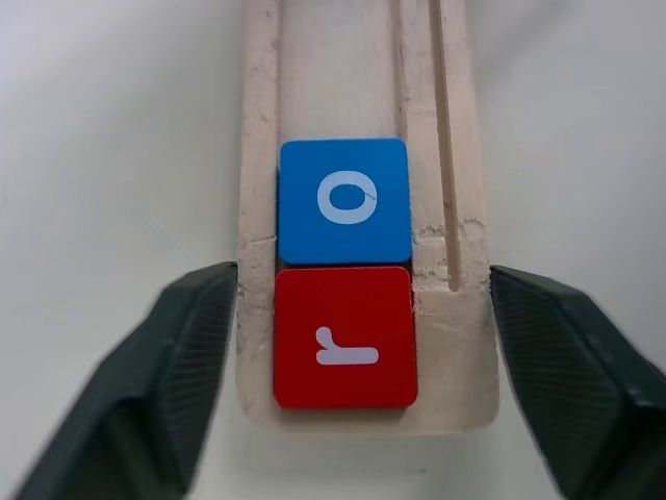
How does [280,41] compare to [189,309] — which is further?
[280,41]

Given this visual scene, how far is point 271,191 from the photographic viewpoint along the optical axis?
0.109 meters

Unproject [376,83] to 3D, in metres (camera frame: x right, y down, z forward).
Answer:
(0.012, -0.049, 0.120)

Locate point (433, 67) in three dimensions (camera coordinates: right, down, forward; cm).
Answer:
(2.8, -5.2, 11.6)

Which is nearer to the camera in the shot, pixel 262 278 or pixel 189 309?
pixel 189 309

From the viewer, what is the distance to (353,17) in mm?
121

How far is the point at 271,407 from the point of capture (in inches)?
3.79

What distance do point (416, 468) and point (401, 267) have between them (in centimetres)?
5.0

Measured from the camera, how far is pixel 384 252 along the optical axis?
0.324 ft

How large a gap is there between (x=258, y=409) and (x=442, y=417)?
1.70 inches

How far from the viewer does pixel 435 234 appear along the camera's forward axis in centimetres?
10.5

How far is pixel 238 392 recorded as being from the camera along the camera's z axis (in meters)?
0.098

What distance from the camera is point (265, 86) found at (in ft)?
0.388

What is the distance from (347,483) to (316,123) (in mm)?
97

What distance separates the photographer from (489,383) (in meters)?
0.095

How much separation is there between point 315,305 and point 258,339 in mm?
17

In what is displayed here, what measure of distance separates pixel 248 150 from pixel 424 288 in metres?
0.060

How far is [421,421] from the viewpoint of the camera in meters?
0.095

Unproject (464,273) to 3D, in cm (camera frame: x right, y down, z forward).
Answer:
(3.2, 0.6, 10.2)

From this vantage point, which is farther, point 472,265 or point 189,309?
point 472,265

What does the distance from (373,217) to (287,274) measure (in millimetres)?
25
